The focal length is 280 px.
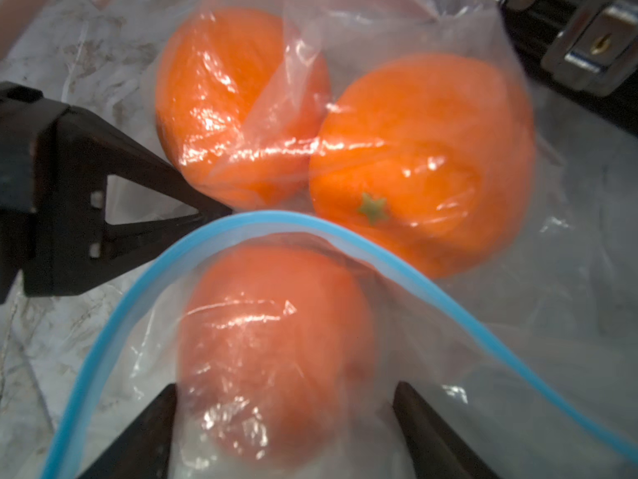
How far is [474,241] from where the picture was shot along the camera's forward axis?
4.02 inches

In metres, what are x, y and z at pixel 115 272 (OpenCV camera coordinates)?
(-0.087, 0.013, 0.109)

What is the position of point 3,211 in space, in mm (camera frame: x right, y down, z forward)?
(-88, -7, 68)

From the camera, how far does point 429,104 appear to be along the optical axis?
97 mm

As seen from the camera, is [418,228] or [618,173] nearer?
[418,228]

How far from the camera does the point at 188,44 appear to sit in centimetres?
10.6

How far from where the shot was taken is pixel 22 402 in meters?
0.151

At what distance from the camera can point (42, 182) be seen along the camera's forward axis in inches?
2.92

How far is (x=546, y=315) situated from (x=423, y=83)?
10.1 cm

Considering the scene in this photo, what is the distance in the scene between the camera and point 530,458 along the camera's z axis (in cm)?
11.5

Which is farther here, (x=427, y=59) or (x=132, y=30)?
(x=132, y=30)

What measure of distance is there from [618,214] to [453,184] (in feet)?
0.291

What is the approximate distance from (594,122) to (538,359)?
10.3 cm

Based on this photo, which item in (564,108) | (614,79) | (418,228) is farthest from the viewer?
(564,108)

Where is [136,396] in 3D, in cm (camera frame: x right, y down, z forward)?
(-10.0, 8.0, 14.2)

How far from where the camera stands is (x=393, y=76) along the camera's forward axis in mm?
101

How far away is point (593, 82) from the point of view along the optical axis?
0.123 metres

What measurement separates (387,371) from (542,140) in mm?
123

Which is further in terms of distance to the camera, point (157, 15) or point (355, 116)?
point (157, 15)

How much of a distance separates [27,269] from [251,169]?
8.6cm

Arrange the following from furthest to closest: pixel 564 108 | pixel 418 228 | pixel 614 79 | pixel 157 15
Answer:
1. pixel 157 15
2. pixel 564 108
3. pixel 614 79
4. pixel 418 228

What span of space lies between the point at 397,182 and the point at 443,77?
3.8cm

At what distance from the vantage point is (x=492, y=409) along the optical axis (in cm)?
12.0
